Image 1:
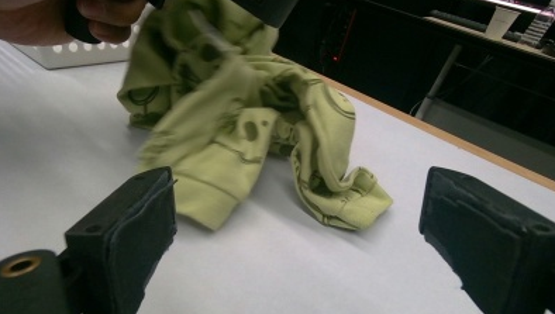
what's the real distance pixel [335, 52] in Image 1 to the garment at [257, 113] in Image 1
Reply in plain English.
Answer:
A straight line from pixel [335, 52] in Image 1 to the garment at [257, 113] in Image 1 would be 1.851 m long.
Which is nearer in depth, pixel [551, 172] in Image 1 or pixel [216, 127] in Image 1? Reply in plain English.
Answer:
Comparing pixel [551, 172] in Image 1 with pixel [216, 127] in Image 1, the nearer to the camera is pixel [216, 127] in Image 1.
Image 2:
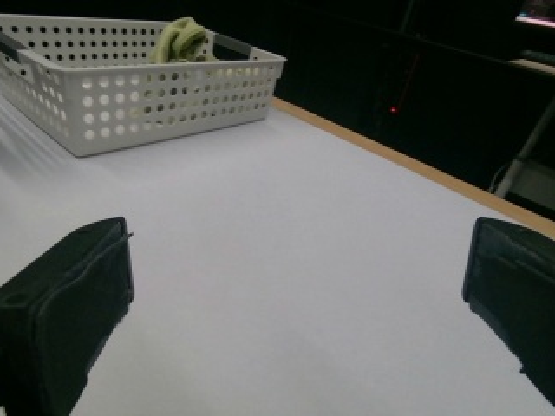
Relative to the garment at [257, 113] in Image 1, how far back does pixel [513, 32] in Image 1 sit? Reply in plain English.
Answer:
The additional distance from the camera to pixel [513, 32] in Image 1, beyond the garment at [257, 113] in Image 1, is 0.887 m.
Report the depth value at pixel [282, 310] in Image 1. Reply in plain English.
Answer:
Pixel [282, 310] in Image 1 appears at a camera distance of 0.160 m.
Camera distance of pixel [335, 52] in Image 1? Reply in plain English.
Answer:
The depth at pixel [335, 52] in Image 1 is 1.925 m.
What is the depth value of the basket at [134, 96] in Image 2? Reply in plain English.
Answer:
From the lens, the basket at [134, 96] in Image 2 is about 0.350 m away.
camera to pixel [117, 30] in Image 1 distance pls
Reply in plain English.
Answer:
Pixel [117, 30] in Image 1 appears at a camera distance of 0.199 m.
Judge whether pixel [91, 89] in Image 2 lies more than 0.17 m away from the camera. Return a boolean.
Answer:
True
